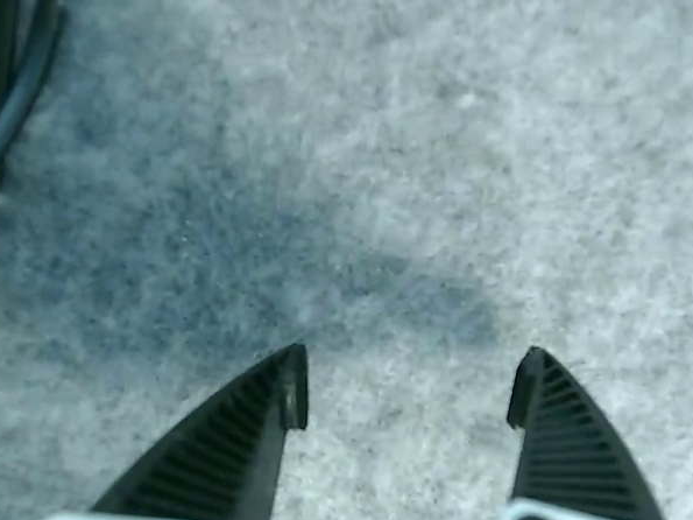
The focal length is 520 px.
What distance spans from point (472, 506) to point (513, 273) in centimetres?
6.2

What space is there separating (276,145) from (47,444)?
0.091m

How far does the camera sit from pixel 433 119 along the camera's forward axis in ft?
0.427

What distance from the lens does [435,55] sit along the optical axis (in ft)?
0.423

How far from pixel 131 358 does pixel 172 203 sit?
3.9cm

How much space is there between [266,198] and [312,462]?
2.64 inches

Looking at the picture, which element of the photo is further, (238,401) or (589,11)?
(589,11)

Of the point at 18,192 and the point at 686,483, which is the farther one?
the point at 686,483

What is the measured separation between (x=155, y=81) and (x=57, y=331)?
0.207 ft

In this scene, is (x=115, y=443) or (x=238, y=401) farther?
(x=115, y=443)

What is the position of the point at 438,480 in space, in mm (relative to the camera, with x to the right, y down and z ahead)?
(24, 57, 137)

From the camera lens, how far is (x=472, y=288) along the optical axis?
134 millimetres

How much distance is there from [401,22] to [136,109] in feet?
0.217

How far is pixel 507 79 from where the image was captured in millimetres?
131

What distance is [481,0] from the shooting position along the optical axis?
0.424ft

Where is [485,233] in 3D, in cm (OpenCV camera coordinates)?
(3.5, -0.7, 13.3)

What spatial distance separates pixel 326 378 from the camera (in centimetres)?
13.2

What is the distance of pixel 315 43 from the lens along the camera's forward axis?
126mm

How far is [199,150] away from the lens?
4.94 inches

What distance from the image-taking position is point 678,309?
0.139m

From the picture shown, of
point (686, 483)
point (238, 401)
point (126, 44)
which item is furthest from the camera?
point (686, 483)

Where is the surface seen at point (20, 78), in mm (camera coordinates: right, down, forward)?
(-73, -40, 118)

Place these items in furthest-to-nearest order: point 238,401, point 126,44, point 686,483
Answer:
point 686,483 → point 126,44 → point 238,401
